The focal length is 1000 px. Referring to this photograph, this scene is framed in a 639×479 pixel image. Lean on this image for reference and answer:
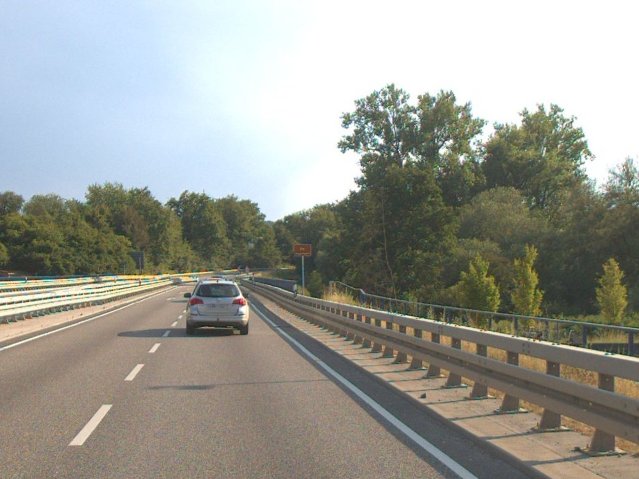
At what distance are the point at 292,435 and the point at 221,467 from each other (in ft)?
6.39

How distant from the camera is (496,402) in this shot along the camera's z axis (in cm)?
1257

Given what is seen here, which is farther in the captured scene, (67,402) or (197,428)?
(67,402)

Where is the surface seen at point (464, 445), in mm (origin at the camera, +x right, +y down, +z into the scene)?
(1437, 1951, 9984)

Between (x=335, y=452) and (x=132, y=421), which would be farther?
(x=132, y=421)

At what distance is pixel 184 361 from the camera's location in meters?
19.9

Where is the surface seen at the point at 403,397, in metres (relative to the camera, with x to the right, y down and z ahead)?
(1.13, 2.06, 13.67)

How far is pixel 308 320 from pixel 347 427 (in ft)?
79.6

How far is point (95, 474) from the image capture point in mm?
8219

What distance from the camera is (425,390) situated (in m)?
14.3

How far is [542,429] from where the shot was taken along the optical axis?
10.2 m

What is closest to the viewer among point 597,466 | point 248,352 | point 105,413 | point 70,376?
point 597,466

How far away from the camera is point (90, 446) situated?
31.4ft

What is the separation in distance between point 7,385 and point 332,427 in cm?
626

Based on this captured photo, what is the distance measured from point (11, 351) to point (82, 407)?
10098mm

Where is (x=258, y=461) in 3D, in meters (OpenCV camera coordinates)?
(-0.55, 1.91, 8.91)

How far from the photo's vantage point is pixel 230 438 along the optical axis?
33.8ft

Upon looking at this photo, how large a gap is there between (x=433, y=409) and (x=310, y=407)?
167cm

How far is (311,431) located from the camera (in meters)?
10.9

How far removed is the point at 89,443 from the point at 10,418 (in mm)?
2118

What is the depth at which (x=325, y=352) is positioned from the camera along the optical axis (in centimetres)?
2260

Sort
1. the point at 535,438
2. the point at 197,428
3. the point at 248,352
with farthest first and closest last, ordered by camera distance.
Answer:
the point at 248,352 → the point at 197,428 → the point at 535,438

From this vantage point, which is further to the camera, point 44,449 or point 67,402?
point 67,402
